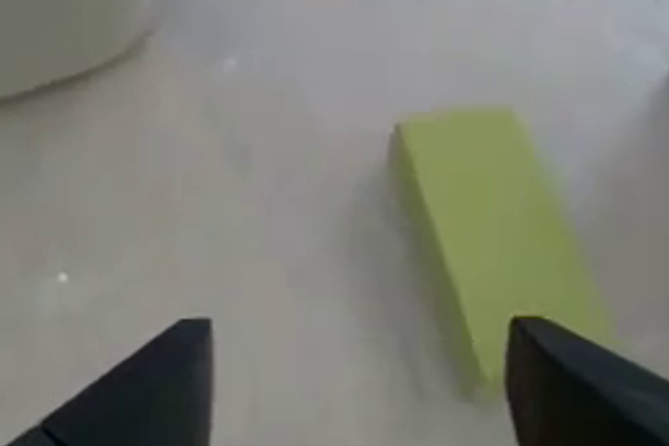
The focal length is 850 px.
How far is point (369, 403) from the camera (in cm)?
17.8
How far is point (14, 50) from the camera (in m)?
0.19
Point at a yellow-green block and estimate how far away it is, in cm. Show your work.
Location: (493, 239)
Edges: (432, 266), (570, 220)
Apparent span = √((570 − 432)² + (266 − 220)²) = 145 px
Physical span ≈ 3.2 cm
Distance = focal length × physical span / apparent span = 850 × 3.2 / 145 = 18.8 cm
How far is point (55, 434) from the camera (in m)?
0.07
